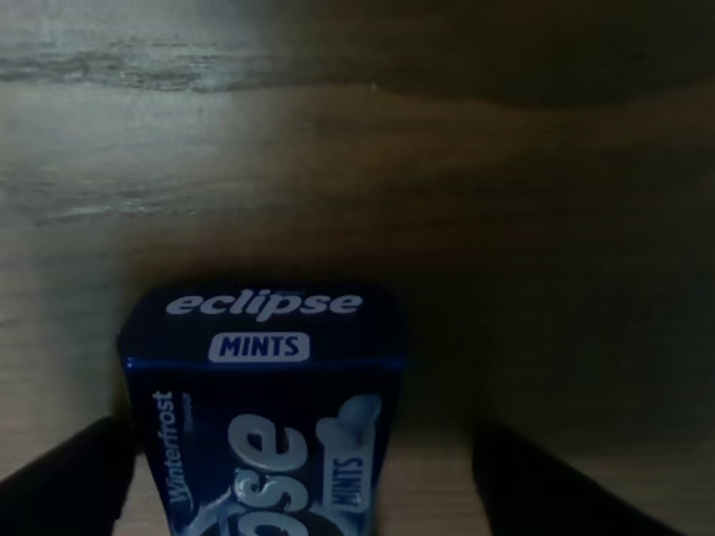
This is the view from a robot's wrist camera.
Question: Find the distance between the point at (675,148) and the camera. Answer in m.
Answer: Roughly 0.078 m from the viewpoint.

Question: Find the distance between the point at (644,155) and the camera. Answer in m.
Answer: Roughly 0.078 m from the viewpoint.

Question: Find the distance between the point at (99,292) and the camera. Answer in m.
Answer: Roughly 0.079 m from the viewpoint.

